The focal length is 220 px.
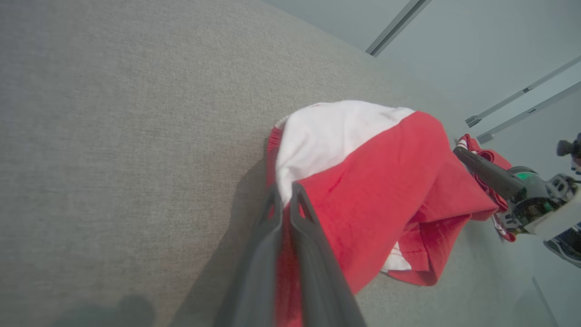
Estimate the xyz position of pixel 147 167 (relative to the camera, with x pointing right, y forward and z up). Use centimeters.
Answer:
(-8.2, 12.6, 0.4)

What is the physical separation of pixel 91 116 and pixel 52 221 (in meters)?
0.06

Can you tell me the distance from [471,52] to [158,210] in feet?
3.75

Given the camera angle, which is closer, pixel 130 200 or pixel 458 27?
pixel 130 200

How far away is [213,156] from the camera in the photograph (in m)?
0.15

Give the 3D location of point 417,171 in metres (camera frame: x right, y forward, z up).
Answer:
(0.085, 0.148, 0.001)

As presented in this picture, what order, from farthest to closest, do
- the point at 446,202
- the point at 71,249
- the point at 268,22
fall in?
the point at 268,22
the point at 446,202
the point at 71,249

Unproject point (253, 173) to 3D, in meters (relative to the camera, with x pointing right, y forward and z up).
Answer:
(-0.026, 0.159, 0.000)

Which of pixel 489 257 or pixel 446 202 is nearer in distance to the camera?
pixel 446 202

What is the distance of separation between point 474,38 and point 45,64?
43.83 inches

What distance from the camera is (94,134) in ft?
0.39

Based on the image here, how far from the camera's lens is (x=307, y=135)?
121mm

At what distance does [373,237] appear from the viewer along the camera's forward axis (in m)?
0.12

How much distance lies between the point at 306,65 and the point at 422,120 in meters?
0.14

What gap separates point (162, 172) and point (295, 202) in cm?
8.6

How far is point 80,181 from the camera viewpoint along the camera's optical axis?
108 mm

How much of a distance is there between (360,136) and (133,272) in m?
0.15

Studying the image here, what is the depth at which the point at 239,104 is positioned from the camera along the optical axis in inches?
7.04

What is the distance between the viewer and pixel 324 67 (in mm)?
275

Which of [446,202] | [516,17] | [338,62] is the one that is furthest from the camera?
[516,17]

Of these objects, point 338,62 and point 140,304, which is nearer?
point 140,304

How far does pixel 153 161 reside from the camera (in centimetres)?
12.9

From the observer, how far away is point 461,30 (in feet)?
2.41
